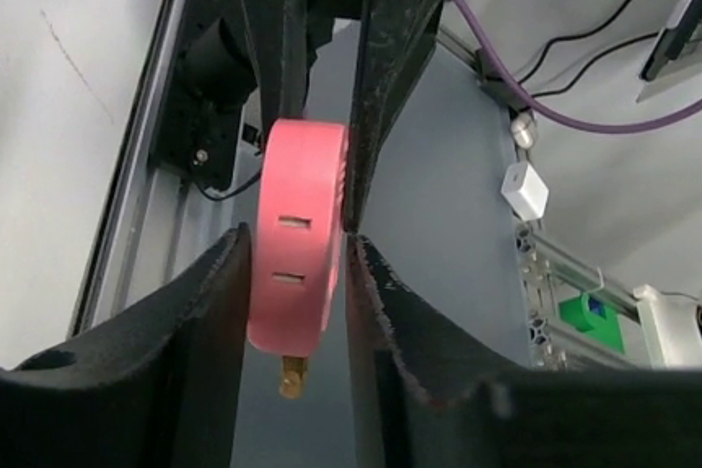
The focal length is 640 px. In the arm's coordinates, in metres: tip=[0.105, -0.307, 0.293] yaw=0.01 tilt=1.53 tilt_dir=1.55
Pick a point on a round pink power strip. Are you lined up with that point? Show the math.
Round pink power strip: at (302, 176)
Going straight down, the gripper lands at: (298, 244)
Error right in the picture ≈ -0.010 m
Error up in the picture ≈ 0.008 m
Picture right, in the arm's axes = (cos(yaw), sin(yaw)) = (cos(0.01), sin(0.01)) = (1.000, 0.010)
Picture up, in the arm's axes = (-sin(yaw), cos(yaw)) = (-0.010, 1.000)
Move = error right × picture right + error up × picture up = -0.010 × (1.000, 0.010) + 0.008 × (-0.010, 1.000) = (-0.010, 0.008) m
Goal = tip + move = (0.105, -0.307) + (-0.010, 0.008) = (0.095, -0.299) m
Distance to move = √((-0.010)² + 0.008²) = 0.013 m
Lined up (within 0.02 m)? 0.013 < 0.02, so yes
